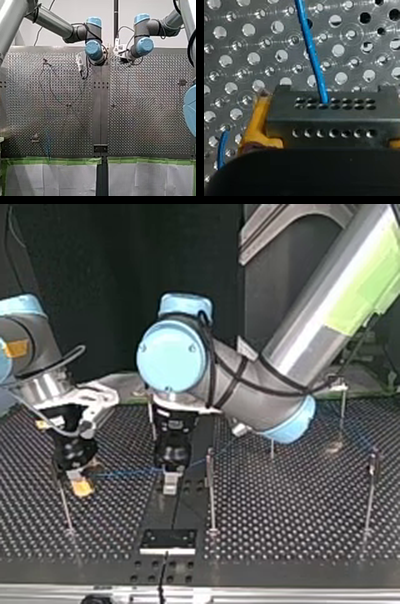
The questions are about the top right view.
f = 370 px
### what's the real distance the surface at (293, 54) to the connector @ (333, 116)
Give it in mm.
170

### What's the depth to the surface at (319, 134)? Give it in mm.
117

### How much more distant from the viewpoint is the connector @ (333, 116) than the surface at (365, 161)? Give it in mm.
30

